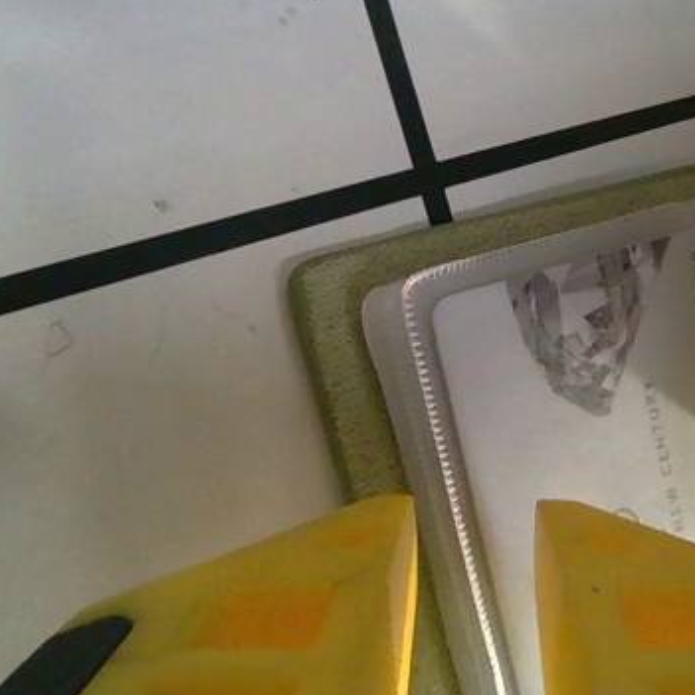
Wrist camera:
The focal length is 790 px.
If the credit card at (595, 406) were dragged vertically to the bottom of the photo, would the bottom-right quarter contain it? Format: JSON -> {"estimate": "yes"}
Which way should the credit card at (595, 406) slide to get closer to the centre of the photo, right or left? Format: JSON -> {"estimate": "left"}
